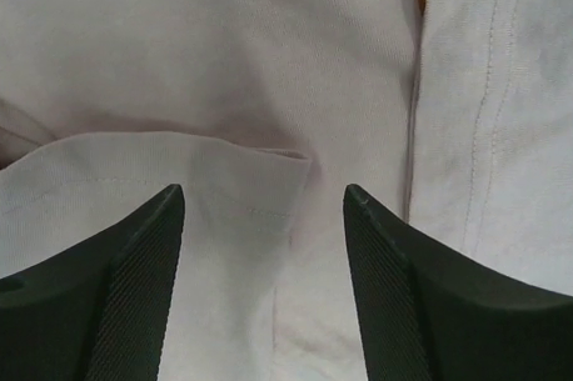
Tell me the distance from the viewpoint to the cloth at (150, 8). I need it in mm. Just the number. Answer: 140
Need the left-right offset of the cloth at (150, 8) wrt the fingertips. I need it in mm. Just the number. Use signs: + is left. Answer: 32
